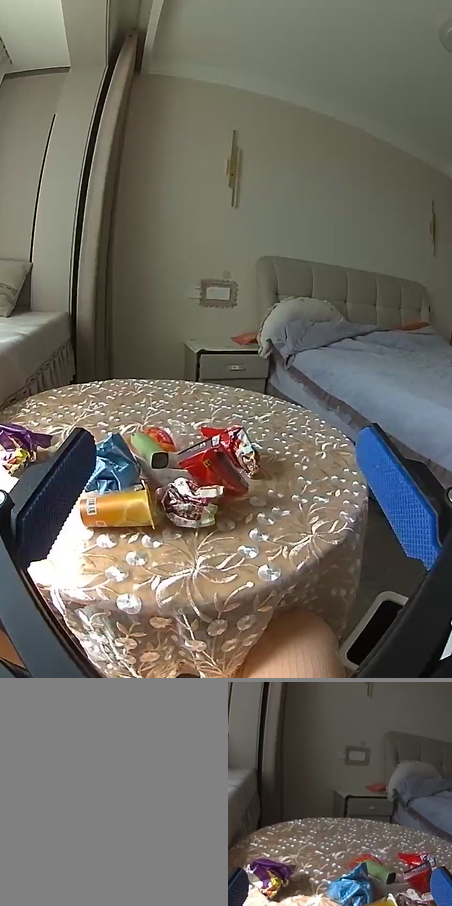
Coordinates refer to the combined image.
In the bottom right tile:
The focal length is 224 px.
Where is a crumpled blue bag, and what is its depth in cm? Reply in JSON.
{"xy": [350, 889], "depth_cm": 39.0}
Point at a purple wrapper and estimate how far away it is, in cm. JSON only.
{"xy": [270, 875], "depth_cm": 42.7}
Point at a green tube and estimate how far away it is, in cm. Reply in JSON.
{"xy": [378, 872], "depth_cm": 42.9}
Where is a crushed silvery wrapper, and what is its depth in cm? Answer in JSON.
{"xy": [413, 903], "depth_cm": 36.2}
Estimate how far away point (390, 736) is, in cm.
216.5
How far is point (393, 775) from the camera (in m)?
1.970
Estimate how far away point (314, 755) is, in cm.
208.4
